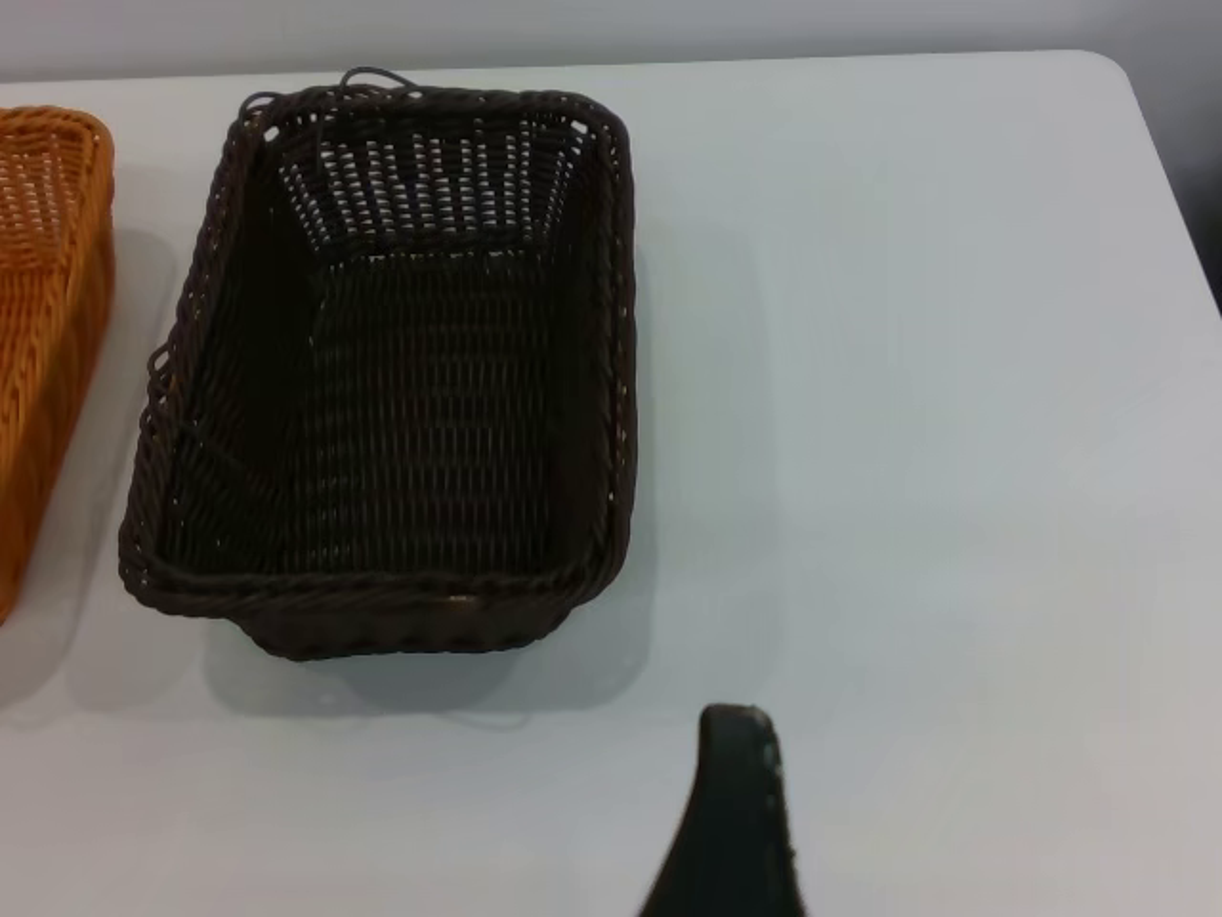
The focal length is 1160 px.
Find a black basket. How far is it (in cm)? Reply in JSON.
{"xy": [403, 365], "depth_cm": 59.8}
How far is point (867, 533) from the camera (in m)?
0.54
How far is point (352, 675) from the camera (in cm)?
51.2
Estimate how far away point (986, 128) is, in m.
0.69
